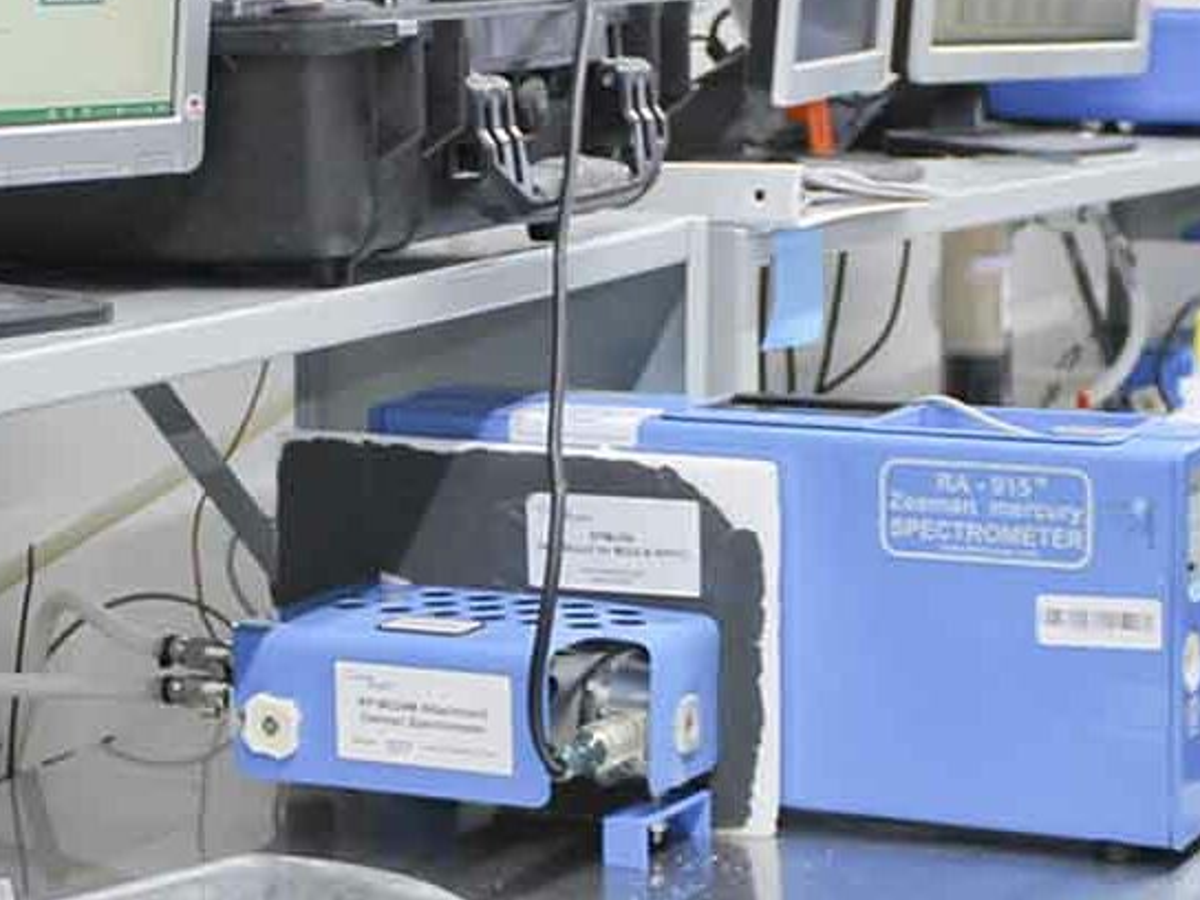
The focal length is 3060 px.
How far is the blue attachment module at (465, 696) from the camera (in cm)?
177.1
